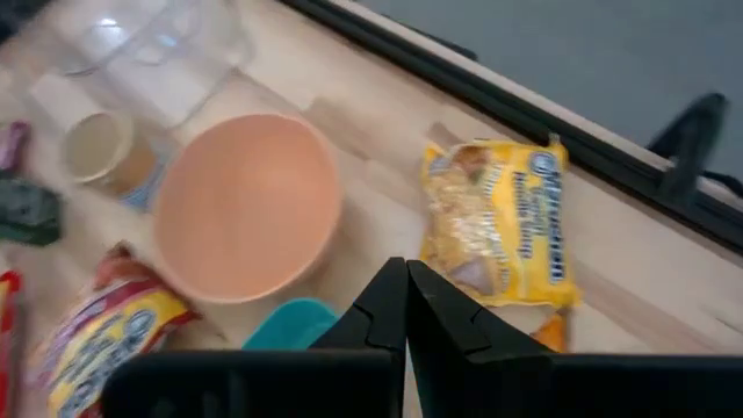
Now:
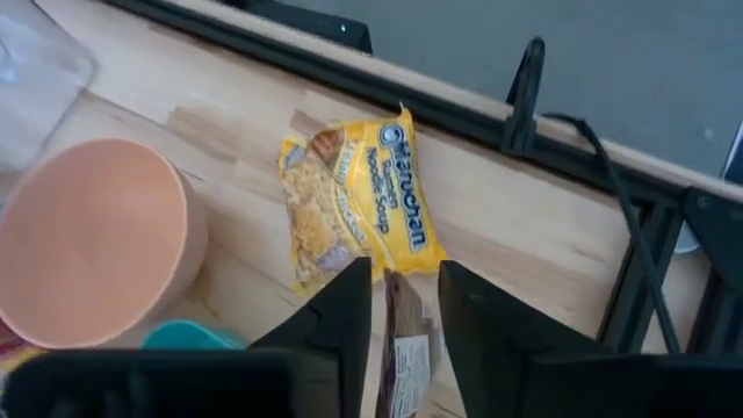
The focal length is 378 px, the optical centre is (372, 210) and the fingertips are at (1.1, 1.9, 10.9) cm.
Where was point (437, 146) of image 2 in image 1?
[578, 183]
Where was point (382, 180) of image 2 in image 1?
[528, 206]
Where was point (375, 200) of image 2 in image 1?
[519, 224]
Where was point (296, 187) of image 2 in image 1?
[439, 195]
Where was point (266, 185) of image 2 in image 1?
[395, 187]
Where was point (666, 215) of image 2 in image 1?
out of view
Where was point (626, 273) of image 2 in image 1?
out of view
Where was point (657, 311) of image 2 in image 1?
out of view
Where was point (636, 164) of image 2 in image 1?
out of view
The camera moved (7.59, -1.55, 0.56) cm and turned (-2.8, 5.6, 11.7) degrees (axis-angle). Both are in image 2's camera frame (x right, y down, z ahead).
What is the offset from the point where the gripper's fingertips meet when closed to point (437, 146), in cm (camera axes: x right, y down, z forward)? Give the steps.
In image 1: (578, 183)
Lens distortion: small
Corrected for the turn = (578, 183) rotated by (2.8, -5.6, -11.7) degrees = (523, 130)
Disparity in x = 523 - 437 = 86 px
Pixels from centre = 523 - 372 = 151 px
Depth = (focal length * move right - pixels from centre * move ahead) / disparity = (378 * 7.59 - 151 * 0.56) / 86 = (2869.02 - 84.56) / 86 = 2784.46 / 86 = 32.4 cm
Right of the camera = (x - centre x) * depth / focal length = (437 - 372) * 32.4 / 378 = 5.6 cm
Down from the camera = (y - centre y) * depth / focal length = (146 - 210) * 32.4 / 378 = -5.5 cm
Offset = (right, down, depth) - fingertips = (5.6, -5.5, 32.4) - (1.1, 1.9, 10.9) = (4.5, -7.4, 21.5) cm
Is that point where the fingertips would close? no
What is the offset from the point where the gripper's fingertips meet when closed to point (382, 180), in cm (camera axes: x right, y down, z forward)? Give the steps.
In image 1: (528, 206)
Lens distortion: small
Corrected for the turn = (528, 206) rotated by (2.8, -5.6, -11.7) degrees = (481, 161)
Disparity in x = 481 - 382 = 99 px
Pixels from centre = 481 - 372 = 109 px
Depth = (focal length * move right - pixels from centre * move ahead) / disparity = (378 * 7.59 - 109 * 0.56) / 99 = (2869.02 - 61.04) / 99 = 2807.98 / 99 = 28.4 cm
Right of the camera = (x - centre x) * depth / focal length = (382 - 372) * 28.4 / 378 = 0.8 cm
Down from the camera = (y - centre y) * depth / focal length = (180 - 210) * 28.4 / 378 = -2.3 cm
Offset = (right, down, depth) - fingertips = (0.8, -2.3, 28.4) - (1.1, 1.9, 10.9) = (-0.3, -4.2, 17.5) cm
Is that point where the fingertips would close? no
